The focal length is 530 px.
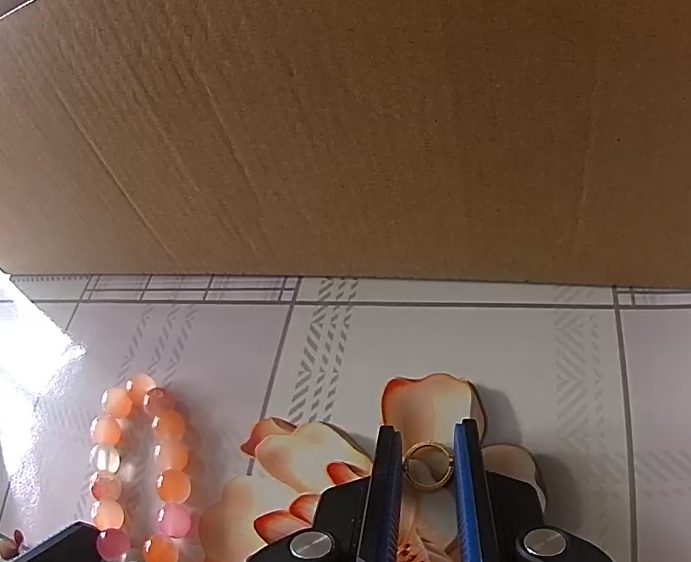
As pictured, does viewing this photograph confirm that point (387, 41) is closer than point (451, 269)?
Yes

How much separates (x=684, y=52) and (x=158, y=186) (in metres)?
0.136

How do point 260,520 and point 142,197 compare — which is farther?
point 142,197

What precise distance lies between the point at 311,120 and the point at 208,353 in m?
0.083

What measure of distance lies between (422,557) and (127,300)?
0.140 metres

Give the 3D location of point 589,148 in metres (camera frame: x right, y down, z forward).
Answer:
(0.052, -0.030, 0.102)

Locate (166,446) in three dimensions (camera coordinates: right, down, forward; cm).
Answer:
(-5.2, 4.5, 13.7)

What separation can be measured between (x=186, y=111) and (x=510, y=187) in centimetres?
8.0

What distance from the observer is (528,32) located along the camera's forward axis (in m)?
0.084

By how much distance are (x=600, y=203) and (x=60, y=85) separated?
141mm

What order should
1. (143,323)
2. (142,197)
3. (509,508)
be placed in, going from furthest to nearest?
(143,323) > (142,197) > (509,508)

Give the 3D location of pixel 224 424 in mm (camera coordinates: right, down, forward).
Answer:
(-36, 40, 145)

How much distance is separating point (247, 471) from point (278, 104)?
3.65 inches

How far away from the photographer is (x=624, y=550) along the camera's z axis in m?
0.095

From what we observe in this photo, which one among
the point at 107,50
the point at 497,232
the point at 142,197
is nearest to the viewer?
the point at 107,50

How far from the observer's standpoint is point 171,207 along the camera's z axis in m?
0.153

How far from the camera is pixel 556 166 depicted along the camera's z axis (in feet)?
0.356

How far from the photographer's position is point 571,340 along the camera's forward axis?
5.22 inches

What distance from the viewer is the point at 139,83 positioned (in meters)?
0.114

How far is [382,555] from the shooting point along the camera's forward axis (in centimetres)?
7.7

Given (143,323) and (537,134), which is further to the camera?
(143,323)

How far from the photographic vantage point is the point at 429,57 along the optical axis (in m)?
0.095

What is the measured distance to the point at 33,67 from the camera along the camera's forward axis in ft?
0.372
